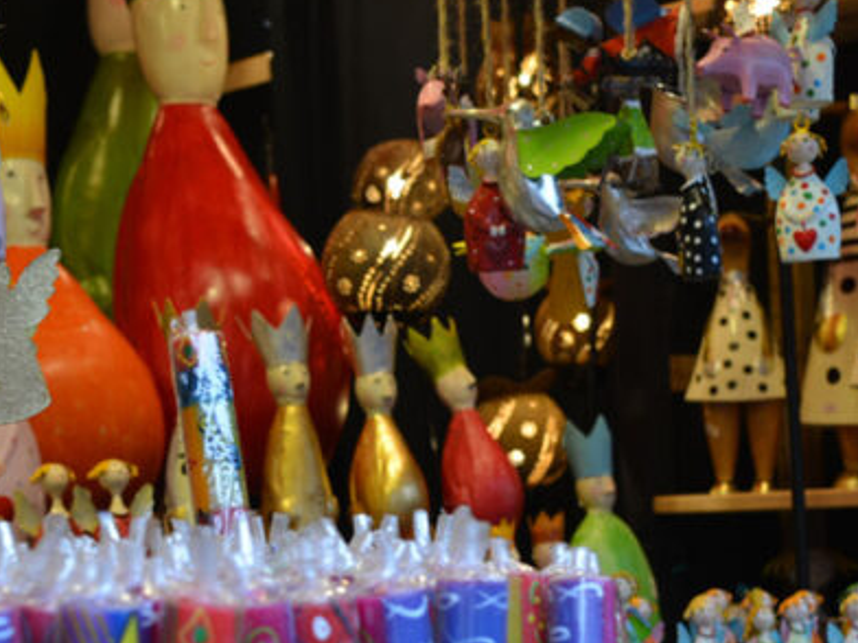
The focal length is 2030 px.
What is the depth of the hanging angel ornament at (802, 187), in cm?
216.4
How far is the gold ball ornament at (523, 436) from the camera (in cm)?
327.9
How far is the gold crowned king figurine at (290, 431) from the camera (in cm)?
336.1
